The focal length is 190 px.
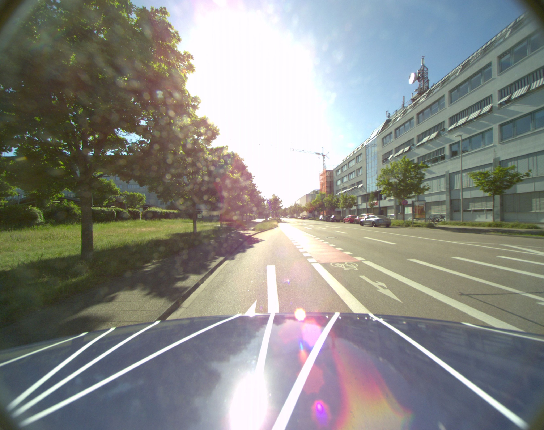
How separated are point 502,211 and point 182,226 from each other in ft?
118

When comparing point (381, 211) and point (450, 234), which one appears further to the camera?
point (381, 211)

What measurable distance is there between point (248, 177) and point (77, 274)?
18078 mm

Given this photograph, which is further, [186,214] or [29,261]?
[186,214]

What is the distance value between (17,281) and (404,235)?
59.3 ft

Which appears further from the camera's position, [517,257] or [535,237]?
[535,237]

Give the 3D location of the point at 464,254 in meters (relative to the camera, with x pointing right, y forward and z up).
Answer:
(7.31, 7.31, -1.42)

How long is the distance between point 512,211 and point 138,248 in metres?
31.8

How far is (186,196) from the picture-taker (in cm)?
1321

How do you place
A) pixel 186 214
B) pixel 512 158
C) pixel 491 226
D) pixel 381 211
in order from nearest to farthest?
1. pixel 491 226
2. pixel 512 158
3. pixel 381 211
4. pixel 186 214

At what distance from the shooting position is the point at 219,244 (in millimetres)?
11012

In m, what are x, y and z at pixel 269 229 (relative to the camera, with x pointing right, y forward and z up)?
(-0.41, 22.79, -1.52)

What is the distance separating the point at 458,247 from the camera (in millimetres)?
8649

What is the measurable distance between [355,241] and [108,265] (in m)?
11.5

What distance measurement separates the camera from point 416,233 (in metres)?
14.8

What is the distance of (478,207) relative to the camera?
72.1ft

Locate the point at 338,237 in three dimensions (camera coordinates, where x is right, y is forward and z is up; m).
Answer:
(4.63, 13.44, -1.42)

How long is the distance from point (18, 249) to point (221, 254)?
34.0ft

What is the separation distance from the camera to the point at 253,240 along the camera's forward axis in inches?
547

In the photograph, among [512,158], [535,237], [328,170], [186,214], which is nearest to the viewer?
[535,237]

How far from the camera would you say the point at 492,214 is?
20.6 m

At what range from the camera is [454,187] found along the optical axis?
24641mm

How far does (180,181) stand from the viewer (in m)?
14.3
